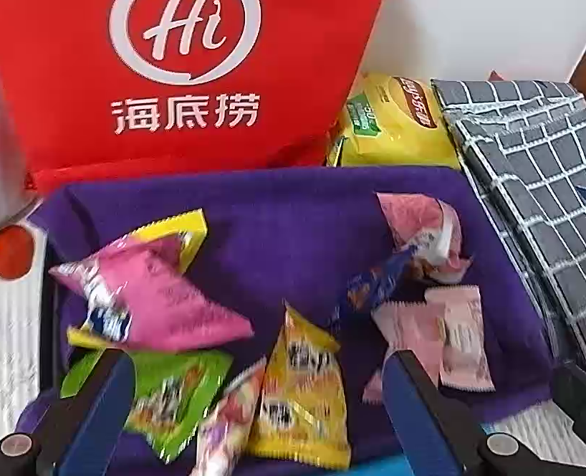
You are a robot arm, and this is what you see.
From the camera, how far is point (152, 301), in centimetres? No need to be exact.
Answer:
22 centimetres
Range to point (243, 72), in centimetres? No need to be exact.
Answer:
25 centimetres
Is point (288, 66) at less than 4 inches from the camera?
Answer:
no
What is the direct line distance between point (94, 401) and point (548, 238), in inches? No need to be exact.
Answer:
13 inches
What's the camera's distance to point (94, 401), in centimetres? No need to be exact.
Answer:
8 centimetres
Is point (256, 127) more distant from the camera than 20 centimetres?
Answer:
yes
